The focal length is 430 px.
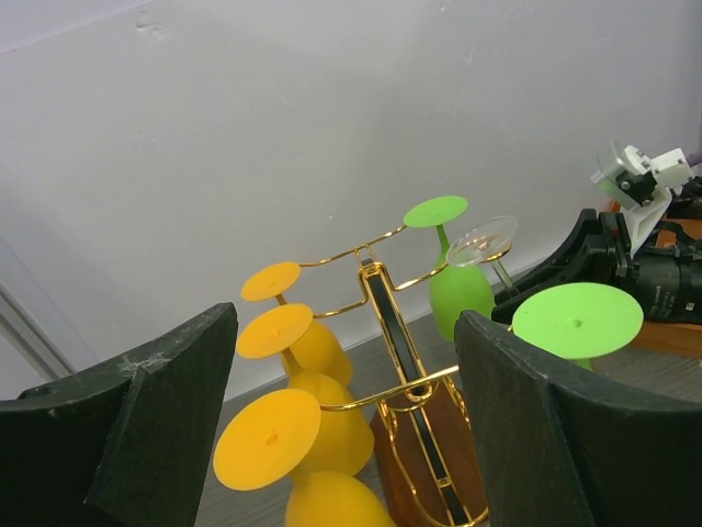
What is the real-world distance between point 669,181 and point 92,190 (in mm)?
650

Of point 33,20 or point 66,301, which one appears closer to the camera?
point 33,20

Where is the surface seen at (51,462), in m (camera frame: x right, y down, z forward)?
(-0.041, 0.027, 0.057)

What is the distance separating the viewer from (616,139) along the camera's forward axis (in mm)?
754

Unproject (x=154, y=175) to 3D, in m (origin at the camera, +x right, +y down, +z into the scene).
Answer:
(-0.278, -0.128, 0.603)

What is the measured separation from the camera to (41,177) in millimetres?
570

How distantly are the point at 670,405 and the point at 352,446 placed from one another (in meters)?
0.41

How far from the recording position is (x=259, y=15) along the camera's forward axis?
0.56 meters

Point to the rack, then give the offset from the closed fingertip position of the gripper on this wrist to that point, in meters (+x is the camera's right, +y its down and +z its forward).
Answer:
[386, 318], offset (0.029, 0.024, 0.183)

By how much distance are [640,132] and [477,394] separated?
0.84 meters

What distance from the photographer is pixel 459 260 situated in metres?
0.37

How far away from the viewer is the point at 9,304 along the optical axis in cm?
61.1

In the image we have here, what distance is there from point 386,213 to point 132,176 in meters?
0.38

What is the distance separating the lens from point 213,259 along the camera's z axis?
671 millimetres

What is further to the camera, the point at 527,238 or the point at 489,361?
the point at 527,238

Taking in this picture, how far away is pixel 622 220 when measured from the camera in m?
0.33

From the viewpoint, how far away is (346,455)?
0.43m

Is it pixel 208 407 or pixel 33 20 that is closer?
pixel 208 407
